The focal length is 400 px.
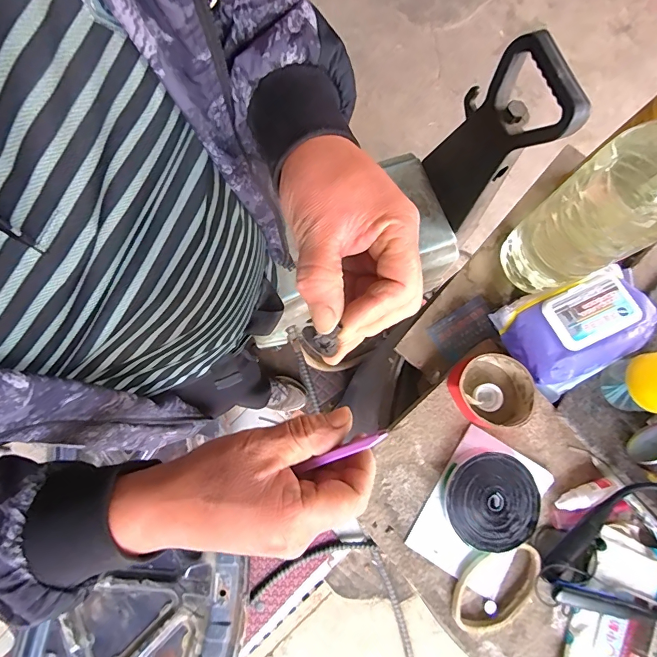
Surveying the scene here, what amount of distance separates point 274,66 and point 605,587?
55.4 cm

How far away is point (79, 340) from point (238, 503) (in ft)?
0.452

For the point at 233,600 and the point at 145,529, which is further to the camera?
the point at 233,600

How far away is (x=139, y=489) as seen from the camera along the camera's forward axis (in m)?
0.240

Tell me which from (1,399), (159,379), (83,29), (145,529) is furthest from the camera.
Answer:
(159,379)

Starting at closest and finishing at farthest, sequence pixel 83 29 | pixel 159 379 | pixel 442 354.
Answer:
pixel 83 29
pixel 159 379
pixel 442 354

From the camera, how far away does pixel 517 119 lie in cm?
88.6

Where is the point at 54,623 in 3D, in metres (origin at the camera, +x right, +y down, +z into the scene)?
(-0.857, 0.923, 1.260)

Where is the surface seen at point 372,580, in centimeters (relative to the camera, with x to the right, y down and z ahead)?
(14.1, 81.1, 129.9)

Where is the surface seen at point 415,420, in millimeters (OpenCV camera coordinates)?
(99, 105, 458)

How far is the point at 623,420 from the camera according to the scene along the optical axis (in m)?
0.476

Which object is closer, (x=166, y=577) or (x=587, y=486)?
(x=587, y=486)

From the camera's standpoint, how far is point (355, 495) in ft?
0.779

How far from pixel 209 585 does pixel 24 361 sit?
4.273 ft

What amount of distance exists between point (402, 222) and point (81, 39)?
17.7 cm

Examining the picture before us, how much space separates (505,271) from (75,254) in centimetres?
47.1

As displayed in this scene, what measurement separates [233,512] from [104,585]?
4.665ft

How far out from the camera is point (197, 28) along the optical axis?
211mm

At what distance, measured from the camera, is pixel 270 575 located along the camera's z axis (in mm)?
1336

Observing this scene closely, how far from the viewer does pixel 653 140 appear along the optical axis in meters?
0.346

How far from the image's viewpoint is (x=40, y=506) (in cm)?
25.8

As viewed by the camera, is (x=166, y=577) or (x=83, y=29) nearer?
(x=83, y=29)

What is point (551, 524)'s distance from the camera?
43.5cm
